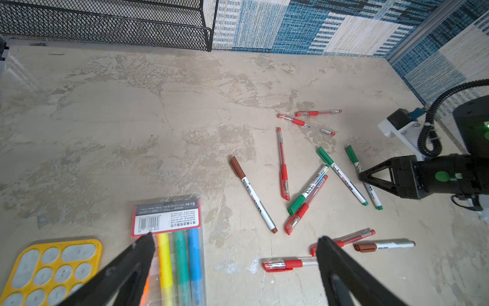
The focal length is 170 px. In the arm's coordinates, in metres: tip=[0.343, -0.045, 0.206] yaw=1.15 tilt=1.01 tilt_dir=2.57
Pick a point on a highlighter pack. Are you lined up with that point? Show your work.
Highlighter pack: pixel (182, 252)
Going straight down, the gripper lands at: (208, 251)
Offset right in the image ≈ -0.036 m
Offset up in the image ≈ -0.001 m
Image right, in the arm's axes = (cos(yaw), sin(yaw)) = (cos(1.15), sin(1.15)) = (0.408, 0.913)
Image up, in the arm's axes = (-sin(yaw), cos(yaw)) = (-0.913, 0.408)
Move = offset right · image right + offset up · image up = -0.036 · (0.408, 0.913) + (-0.001) · (-0.913, 0.408) = (-0.014, -0.033) m
New position = tip + move = (0.343, -0.045) + (-0.014, -0.033) = (0.329, -0.078) m
Length of the move = √((-0.014)² + (-0.033)²) = 0.036 m
Lined up (within 0.02 m)? 0.036 ≥ 0.02, so no
